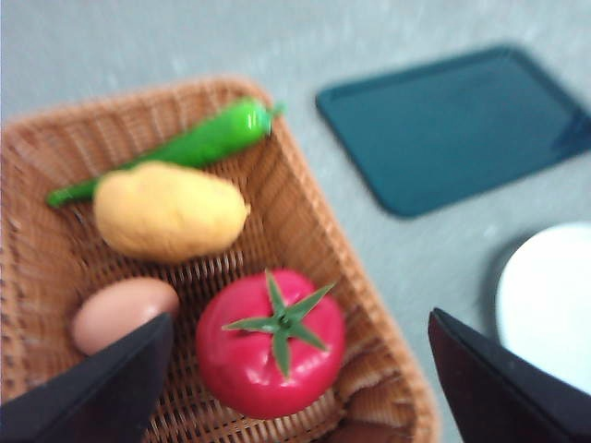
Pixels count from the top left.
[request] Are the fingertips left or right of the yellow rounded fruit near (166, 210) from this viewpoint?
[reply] Right
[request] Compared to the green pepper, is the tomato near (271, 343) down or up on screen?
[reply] Down
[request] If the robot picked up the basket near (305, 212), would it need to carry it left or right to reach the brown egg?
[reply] Left
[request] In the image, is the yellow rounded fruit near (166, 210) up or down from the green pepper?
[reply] Down
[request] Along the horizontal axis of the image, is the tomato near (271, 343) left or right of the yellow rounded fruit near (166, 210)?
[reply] Right
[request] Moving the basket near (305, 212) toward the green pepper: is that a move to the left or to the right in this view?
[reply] Left
